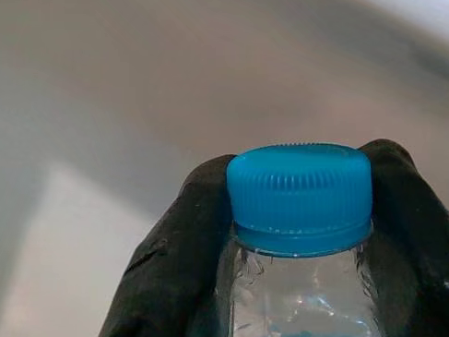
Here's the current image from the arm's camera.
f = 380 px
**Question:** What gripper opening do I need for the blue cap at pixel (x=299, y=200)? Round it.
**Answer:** Roughly 0.03 meters

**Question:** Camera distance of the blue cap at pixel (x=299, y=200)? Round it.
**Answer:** Roughly 0.07 meters

